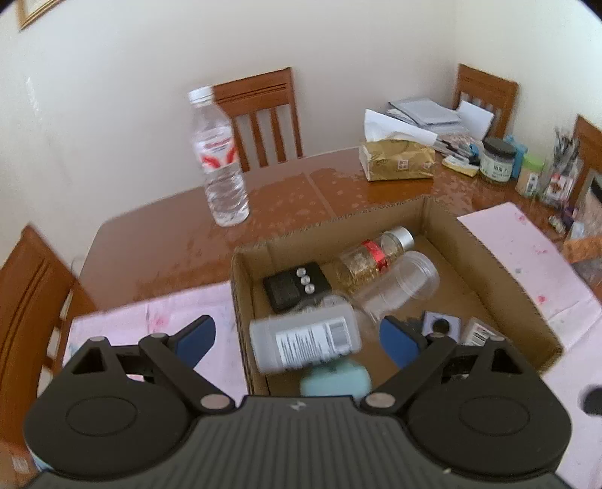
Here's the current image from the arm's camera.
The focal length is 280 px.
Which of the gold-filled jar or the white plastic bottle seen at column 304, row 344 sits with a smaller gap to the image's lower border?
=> The white plastic bottle
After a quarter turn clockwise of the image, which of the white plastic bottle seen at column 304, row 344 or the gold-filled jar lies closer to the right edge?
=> The gold-filled jar
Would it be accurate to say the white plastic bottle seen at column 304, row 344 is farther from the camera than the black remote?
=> No
